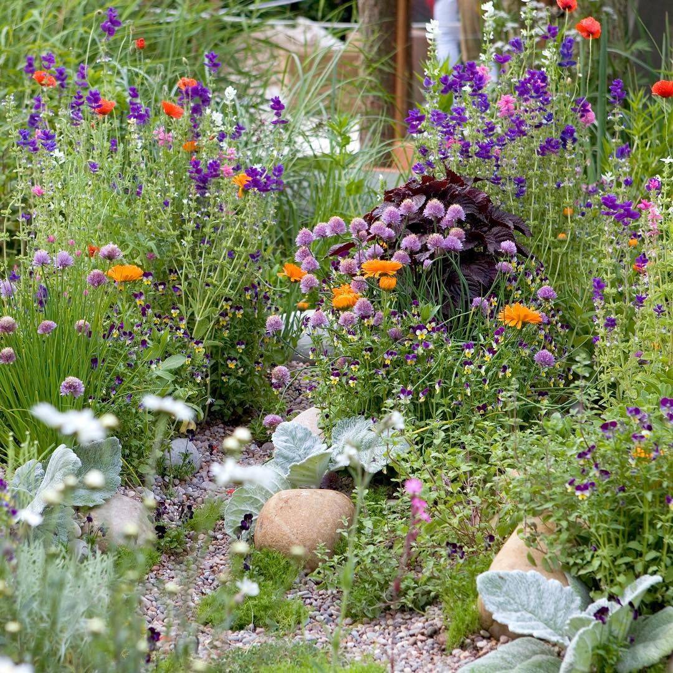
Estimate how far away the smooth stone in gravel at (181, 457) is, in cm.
766.8
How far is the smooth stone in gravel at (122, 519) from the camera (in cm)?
635.9
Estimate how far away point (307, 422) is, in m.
7.88
